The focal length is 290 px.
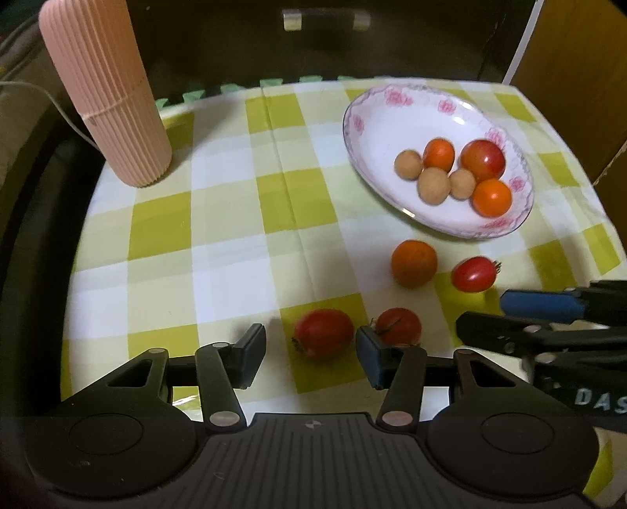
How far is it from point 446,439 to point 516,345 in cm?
8.5

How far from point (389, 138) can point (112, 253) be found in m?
0.260

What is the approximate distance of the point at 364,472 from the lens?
0.044m

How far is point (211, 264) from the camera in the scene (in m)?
0.198

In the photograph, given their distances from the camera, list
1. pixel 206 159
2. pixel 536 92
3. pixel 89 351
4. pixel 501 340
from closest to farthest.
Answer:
1. pixel 501 340
2. pixel 89 351
3. pixel 206 159
4. pixel 536 92

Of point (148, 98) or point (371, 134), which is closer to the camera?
point (148, 98)

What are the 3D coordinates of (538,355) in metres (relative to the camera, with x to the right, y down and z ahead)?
(0.090, 0.036, 0.088)

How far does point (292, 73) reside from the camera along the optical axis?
28.8 centimetres

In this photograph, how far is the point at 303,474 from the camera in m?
0.044

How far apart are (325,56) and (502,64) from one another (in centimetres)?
25.6

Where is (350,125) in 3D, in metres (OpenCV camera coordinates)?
(0.031, -0.116, 0.224)

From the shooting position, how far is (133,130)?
0.169 meters

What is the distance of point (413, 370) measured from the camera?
0.083 meters

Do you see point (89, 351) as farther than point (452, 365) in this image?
Yes

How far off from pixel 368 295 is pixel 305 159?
0.129 meters

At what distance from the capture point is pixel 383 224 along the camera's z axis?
0.720 feet

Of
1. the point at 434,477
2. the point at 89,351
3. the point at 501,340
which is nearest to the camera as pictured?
the point at 434,477

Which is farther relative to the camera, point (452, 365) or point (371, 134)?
point (371, 134)

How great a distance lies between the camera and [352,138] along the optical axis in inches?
8.59

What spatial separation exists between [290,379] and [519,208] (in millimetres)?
223

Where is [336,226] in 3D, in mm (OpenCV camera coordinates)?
(17, -29, 216)

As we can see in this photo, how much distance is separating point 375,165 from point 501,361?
0.185 metres

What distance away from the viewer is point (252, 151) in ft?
0.801
